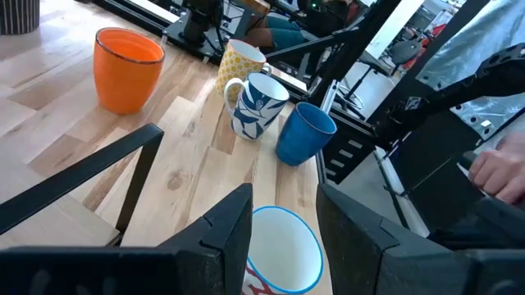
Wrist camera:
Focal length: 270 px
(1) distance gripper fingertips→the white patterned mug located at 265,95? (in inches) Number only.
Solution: 14.1
